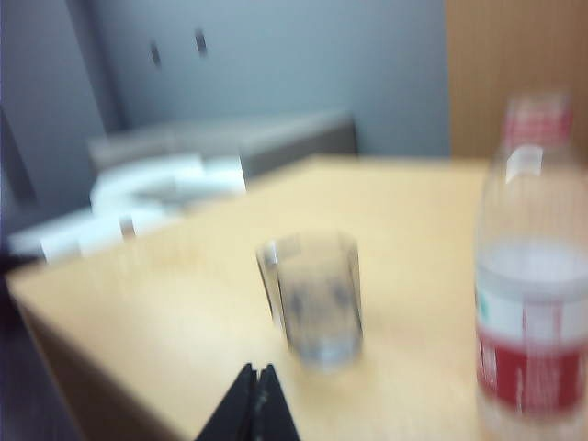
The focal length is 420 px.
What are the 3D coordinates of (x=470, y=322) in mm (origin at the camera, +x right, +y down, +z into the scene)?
(168, 100, 410)

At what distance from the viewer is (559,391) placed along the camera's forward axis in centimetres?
24.3

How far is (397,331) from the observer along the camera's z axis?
1.358 feet

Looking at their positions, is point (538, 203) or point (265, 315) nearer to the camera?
point (538, 203)

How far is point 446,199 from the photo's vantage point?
0.762 meters

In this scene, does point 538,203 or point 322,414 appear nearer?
point 538,203

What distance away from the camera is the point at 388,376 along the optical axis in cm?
35.6

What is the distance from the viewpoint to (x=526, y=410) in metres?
0.252

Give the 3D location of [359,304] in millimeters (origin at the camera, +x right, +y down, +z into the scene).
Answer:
(55, 78, 382)

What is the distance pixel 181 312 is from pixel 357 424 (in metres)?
0.282

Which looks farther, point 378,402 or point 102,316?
point 102,316

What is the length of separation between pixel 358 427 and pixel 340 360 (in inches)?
2.68

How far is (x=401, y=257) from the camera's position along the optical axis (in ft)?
1.860

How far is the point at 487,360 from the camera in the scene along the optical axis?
259 millimetres

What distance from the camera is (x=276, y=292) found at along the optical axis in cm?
37.0

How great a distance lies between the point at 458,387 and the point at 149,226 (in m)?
0.733

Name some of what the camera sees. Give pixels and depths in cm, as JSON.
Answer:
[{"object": "mug", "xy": [317, 294], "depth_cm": 34.5}, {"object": "bottle", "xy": [533, 266], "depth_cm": 22.6}]

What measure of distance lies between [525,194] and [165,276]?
1.735 ft
